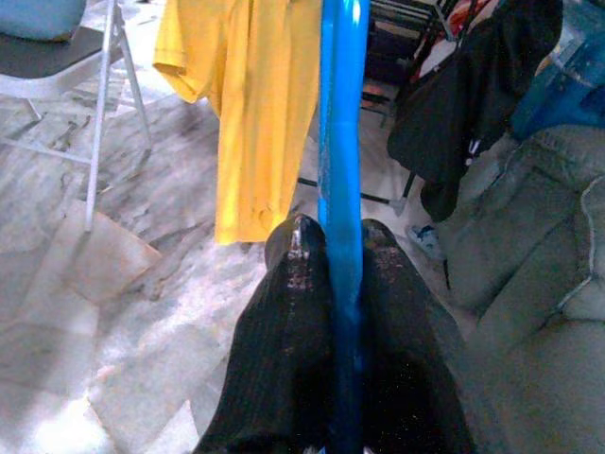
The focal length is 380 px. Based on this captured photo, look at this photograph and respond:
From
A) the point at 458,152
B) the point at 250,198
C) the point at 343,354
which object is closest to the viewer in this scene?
the point at 343,354

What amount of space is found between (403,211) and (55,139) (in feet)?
3.559

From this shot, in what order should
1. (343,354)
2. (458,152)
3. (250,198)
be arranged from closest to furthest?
(343,354) < (458,152) < (250,198)

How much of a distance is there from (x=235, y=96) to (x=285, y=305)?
0.616 metres

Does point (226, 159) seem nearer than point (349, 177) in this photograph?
No

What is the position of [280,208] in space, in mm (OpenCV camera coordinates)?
(-53, -26, 878)

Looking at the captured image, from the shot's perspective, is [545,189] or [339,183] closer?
[339,183]

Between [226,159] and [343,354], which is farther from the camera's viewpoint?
[226,159]

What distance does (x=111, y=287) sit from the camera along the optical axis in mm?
867

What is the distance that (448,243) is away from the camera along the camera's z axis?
3.309 feet

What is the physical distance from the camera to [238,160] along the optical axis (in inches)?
27.53

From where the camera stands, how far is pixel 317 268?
0.219ft

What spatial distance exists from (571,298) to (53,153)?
1.262 meters

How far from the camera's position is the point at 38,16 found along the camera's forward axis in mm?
800

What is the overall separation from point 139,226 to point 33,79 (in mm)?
396

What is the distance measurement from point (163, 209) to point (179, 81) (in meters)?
0.537

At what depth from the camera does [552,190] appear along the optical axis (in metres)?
0.705

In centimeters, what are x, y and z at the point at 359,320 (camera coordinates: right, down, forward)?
(1.0, 1.7, 6.6)

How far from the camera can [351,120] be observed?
0.068 m

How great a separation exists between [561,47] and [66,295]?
1190 mm

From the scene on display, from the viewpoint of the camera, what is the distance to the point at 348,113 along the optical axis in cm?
6.8

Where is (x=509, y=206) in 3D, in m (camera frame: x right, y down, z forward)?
(0.444, -0.028, 0.816)

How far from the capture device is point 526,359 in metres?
0.614
